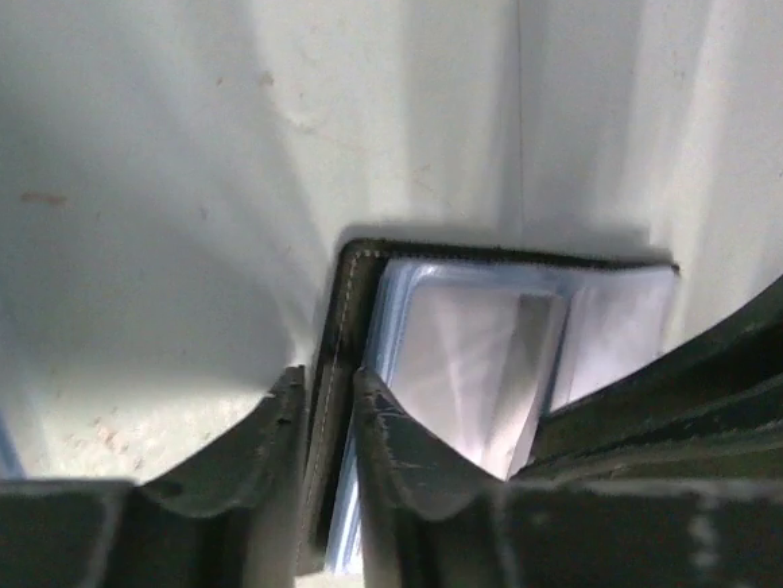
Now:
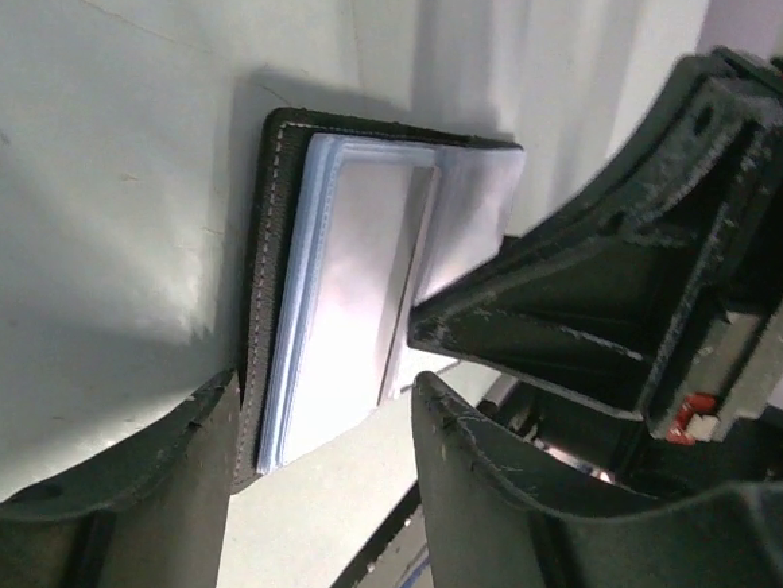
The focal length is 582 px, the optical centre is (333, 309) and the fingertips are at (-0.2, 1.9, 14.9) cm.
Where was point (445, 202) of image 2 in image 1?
[572, 325]
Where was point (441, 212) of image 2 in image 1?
[569, 334]
